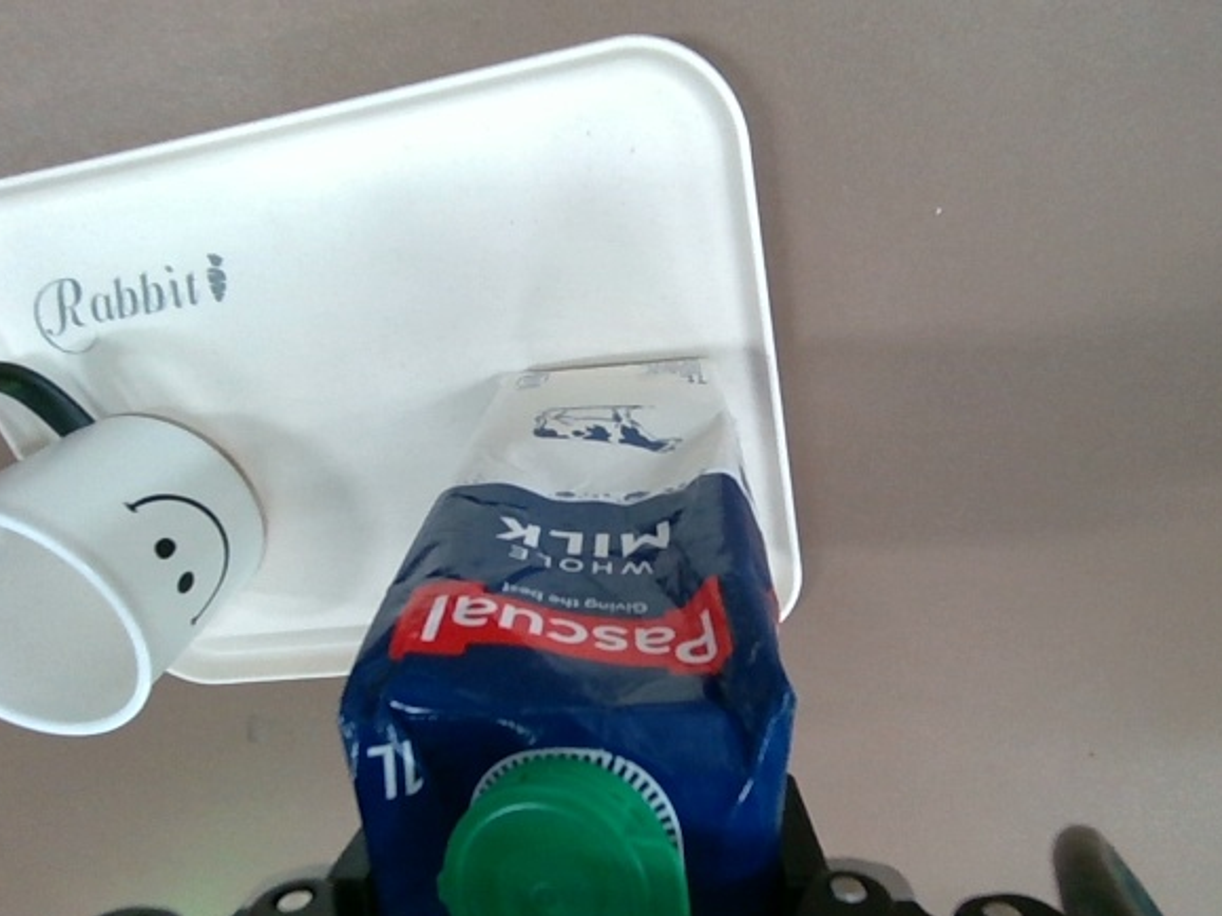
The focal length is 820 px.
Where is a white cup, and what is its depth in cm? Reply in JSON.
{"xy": [108, 539], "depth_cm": 26.2}
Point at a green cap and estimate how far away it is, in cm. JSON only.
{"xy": [564, 891], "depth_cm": 10.9}
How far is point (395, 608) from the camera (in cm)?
13.6
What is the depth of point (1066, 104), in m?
0.238
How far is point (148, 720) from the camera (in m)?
0.418
